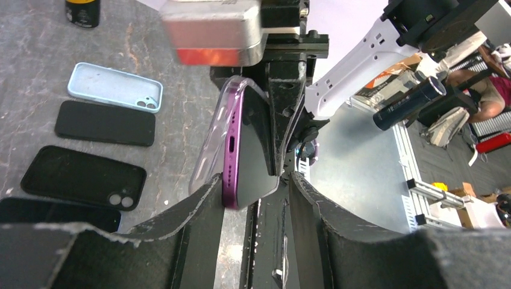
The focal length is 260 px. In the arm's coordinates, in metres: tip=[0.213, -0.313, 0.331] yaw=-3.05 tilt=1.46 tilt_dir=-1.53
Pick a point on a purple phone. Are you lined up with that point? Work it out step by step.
Purple phone: at (250, 180)
Where the gripper would land if lowered straight down: (165, 260)
Error right in the image ≈ 0.000 m
Error up in the image ≈ 0.002 m
Image right, in the arm's axes = (cos(yaw), sin(yaw)) = (cos(-3.05), sin(-3.05)) = (-0.996, -0.091)
Image up, in the arm's axes = (-sin(yaw), cos(yaw)) = (0.091, -0.996)
Move = error right × image right + error up × image up = 0.000 × (-0.996, -0.091) + 0.002 × (0.091, -0.996) = (0.000, -0.002) m
Goal = tip + move = (0.213, -0.313) + (0.000, -0.002) = (0.213, -0.315) m
Distance to move = √(0.000² + (-0.002)²) = 0.002 m
Lined up (within 0.02 m)? 0.002 < 0.02, so yes
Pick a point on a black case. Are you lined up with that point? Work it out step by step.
Black case: at (89, 121)
Where the gripper would land if lowered straight down: (165, 260)
Error right in the image ≈ -0.164 m
Error up in the image ≈ 0.203 m
Image right, in the arm's axes = (cos(yaw), sin(yaw)) = (cos(-3.05), sin(-3.05)) = (-0.996, -0.091)
Image up, in the arm's axes = (-sin(yaw), cos(yaw)) = (0.091, -0.996)
Move = error right × image right + error up × image up = -0.164 × (-0.996, -0.091) + 0.203 × (0.091, -0.996) = (0.182, -0.187) m
Goal = tip + move = (0.213, -0.313) + (0.182, -0.187) = (0.395, -0.500) m
Distance to move = √(0.182² + (-0.187)²) = 0.261 m
Lined up (within 0.02 m)? 0.261 ≥ 0.02, so no
